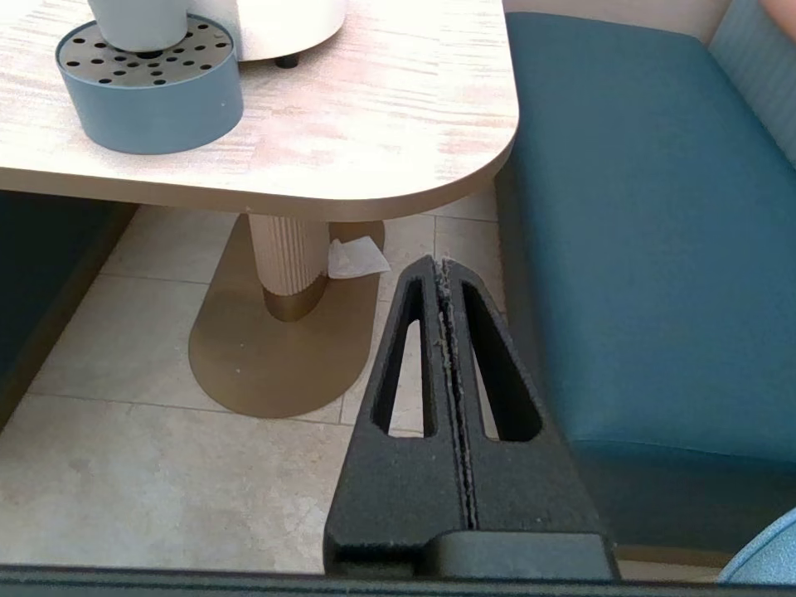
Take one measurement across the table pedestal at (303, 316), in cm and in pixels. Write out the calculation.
True span ≈ 37.7 cm
Endpoints: (202, 305), (372, 325)
Apparent span = √((372 - 202)² + (325 - 305)²) = 171 px
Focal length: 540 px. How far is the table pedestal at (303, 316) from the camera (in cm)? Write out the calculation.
Depth = focal length · true span / apparent span = 540 · 37.7 / 171 = 119.1 cm
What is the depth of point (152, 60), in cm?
37.3
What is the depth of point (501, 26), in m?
0.554
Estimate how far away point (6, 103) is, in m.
0.408
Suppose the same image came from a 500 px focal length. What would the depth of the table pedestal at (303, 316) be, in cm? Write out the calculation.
Depth = focal length · true span / apparent span = 500 · 37.7 / 171 = 110.2 cm
